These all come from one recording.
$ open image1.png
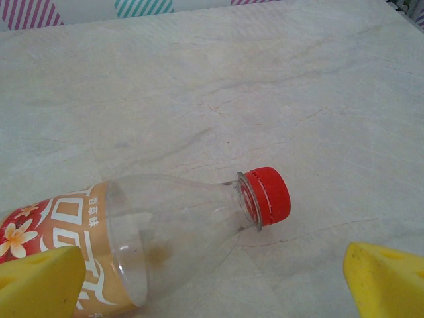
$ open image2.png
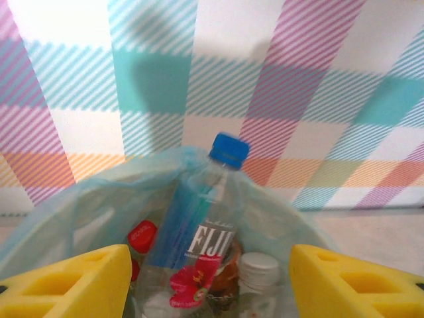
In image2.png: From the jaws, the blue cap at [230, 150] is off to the right as seen in the photo.
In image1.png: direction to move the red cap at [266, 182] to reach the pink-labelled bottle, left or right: left
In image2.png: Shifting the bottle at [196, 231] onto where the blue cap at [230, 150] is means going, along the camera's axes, 2.7 centimetres right, 6.3 centimetres up and 0.6 centimetres forward.
